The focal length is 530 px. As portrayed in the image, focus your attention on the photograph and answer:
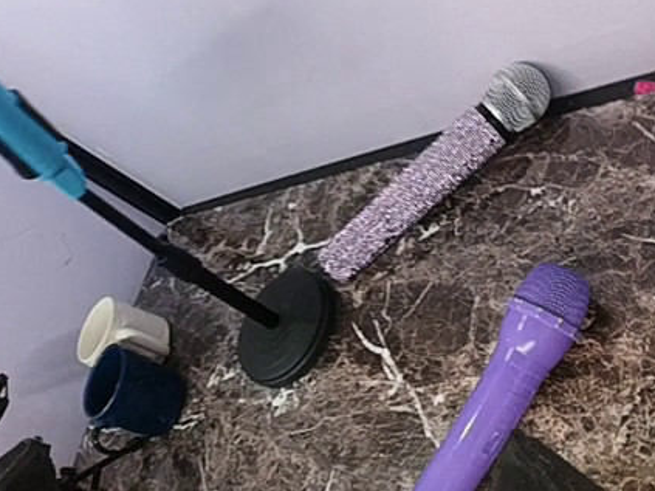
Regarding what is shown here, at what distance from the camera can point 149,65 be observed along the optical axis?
52.1cm

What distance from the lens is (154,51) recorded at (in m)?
0.499

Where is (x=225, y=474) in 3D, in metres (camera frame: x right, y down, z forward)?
(-0.090, 0.212, 0.453)

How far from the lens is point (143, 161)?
29.29 inches

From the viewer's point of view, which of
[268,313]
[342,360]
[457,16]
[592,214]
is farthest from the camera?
[268,313]

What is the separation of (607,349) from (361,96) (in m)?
0.316

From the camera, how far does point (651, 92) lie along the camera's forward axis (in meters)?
0.331

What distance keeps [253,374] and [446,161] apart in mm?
250

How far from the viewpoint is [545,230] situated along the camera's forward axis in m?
0.352

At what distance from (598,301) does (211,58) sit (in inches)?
15.74

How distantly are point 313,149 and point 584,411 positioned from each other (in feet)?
1.350

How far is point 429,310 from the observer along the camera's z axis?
0.393 m

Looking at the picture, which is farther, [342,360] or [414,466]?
[342,360]

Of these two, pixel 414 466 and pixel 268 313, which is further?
pixel 268 313

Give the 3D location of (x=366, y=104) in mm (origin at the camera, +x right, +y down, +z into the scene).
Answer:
(38, -133, 493)

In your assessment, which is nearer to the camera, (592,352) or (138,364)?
(592,352)

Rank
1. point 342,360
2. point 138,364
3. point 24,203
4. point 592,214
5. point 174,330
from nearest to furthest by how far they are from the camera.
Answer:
point 592,214
point 342,360
point 138,364
point 174,330
point 24,203

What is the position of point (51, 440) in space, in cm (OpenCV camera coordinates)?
(-41.1, 30.6, 69.8)

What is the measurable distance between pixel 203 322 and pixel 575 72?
0.471 metres

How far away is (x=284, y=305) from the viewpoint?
486mm

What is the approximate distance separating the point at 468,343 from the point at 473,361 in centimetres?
1.5

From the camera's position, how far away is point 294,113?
0.539m

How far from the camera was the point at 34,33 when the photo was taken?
0.509 m
